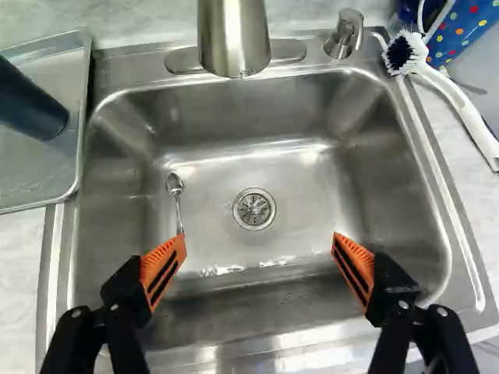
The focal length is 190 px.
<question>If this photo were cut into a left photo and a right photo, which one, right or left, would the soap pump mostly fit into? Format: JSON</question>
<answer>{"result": "right"}</answer>
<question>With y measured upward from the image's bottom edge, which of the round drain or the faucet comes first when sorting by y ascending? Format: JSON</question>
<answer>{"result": "the round drain"}</answer>
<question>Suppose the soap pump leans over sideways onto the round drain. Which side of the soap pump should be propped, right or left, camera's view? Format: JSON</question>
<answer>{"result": "left"}</answer>
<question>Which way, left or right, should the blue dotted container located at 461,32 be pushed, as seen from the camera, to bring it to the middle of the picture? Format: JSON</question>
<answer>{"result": "left"}</answer>
